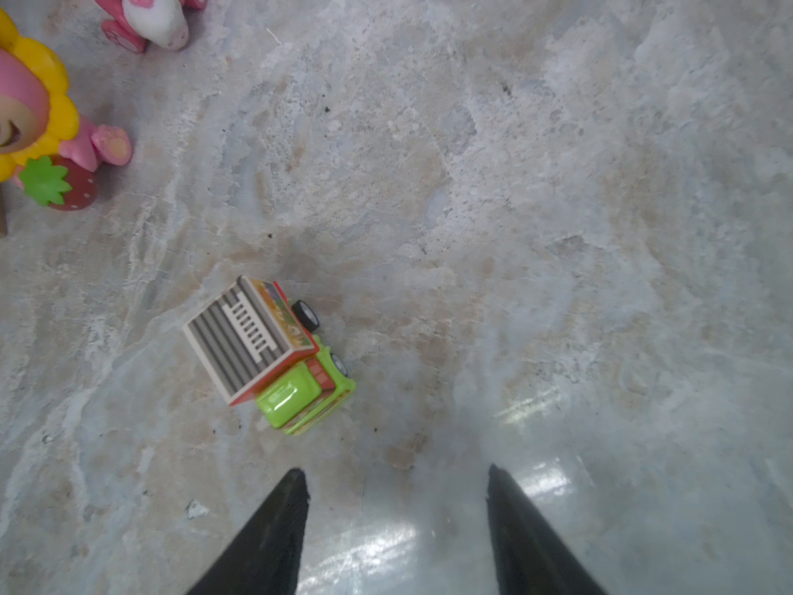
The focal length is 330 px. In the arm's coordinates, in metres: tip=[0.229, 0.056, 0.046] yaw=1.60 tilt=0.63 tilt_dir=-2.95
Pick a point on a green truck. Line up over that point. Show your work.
Green truck: pixel (276, 355)
Spot straight below the gripper: (403, 449)
Gap right in the image ≈ -0.038 m
Gap up in the image ≈ 0.034 m
Image right, in the arm's axes = (cos(yaw), sin(yaw)) = (cos(1.60), sin(1.60)) = (-0.029, 1.000)
Image up, in the arm's axes = (-sin(yaw), cos(yaw)) = (-1.000, -0.029)
Move = gap right × image right + gap up × image up = -0.038 × (-0.029, 1.000) + 0.034 × (-1.000, -0.029) = (-0.033, -0.039) m
New position = tip + move = (0.229, 0.056) + (-0.033, -0.039) = (0.196, 0.017) m
Length of the move = √((-0.033)² + (-0.039)²) = 0.051 m
Lined up before moving (within 0.02 m)? 0.051 ≥ 0.02, so no
